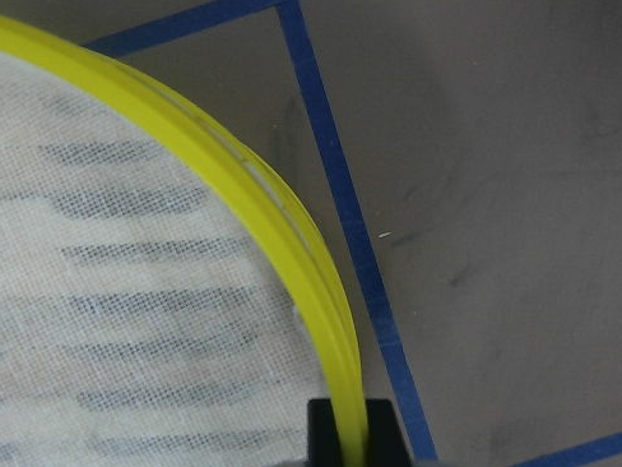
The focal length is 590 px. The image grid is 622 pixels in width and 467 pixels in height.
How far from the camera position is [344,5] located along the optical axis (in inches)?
9.85

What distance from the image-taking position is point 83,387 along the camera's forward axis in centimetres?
16.5

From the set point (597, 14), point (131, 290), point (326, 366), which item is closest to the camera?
point (326, 366)

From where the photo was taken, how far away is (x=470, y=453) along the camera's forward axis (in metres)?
0.273

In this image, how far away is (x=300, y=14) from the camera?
250 millimetres

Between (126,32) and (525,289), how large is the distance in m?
0.208

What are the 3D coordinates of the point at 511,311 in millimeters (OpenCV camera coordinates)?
(90, 35, 266)

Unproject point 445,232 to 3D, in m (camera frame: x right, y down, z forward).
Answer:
(0.060, 0.000, 0.262)

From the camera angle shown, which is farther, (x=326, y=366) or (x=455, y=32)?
(x=455, y=32)

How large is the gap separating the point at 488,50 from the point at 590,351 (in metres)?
0.142

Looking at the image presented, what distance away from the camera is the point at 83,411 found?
167mm

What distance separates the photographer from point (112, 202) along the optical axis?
0.156 m

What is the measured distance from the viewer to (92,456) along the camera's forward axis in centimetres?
16.8

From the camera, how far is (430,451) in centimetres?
27.3

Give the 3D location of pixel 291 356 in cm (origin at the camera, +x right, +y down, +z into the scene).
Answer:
(-0.5, 3.3, 15.9)

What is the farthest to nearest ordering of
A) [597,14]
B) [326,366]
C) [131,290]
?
[597,14] → [131,290] → [326,366]

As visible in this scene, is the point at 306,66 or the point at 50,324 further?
the point at 306,66

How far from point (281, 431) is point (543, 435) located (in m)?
0.162

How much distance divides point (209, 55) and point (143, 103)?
14.0 cm

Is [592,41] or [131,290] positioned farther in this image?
[592,41]

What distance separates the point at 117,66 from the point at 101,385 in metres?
0.088

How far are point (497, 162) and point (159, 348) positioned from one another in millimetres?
168

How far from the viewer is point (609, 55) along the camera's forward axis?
0.254m
